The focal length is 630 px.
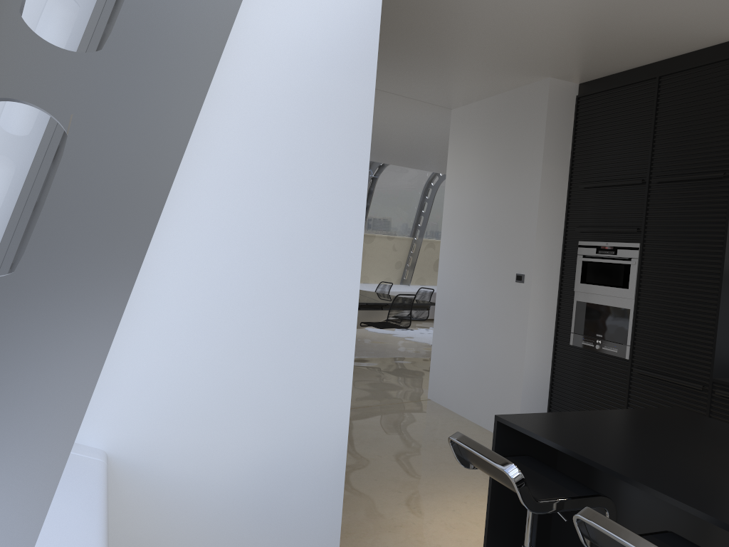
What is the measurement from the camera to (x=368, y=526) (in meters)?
3.36

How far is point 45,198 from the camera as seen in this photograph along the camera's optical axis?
2.18 meters

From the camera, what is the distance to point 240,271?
2545 millimetres

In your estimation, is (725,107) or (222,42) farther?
(725,107)

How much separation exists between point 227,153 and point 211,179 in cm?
12

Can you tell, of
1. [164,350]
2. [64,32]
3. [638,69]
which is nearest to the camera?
[64,32]

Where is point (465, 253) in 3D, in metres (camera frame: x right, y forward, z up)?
(0.94, 5.90, 0.19)

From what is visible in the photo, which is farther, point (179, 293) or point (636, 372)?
point (636, 372)

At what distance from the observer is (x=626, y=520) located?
2298 millimetres

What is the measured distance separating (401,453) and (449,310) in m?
1.86

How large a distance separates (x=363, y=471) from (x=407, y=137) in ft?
16.1

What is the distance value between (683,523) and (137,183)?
6.81 ft

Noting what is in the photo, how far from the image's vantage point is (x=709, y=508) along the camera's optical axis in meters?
1.70

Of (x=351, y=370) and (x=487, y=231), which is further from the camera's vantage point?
(x=487, y=231)

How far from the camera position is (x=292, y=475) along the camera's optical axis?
269 centimetres

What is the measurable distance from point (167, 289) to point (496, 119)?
3909mm

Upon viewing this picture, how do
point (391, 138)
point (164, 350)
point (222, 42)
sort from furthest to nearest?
point (391, 138) → point (164, 350) → point (222, 42)

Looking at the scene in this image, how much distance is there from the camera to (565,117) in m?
4.99

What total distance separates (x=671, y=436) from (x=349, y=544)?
1621mm

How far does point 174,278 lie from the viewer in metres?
2.45

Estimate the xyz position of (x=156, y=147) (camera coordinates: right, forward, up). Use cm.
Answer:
(-27, 82, 16)

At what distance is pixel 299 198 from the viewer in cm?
262

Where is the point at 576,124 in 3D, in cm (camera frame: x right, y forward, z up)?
(168, 501, 118)
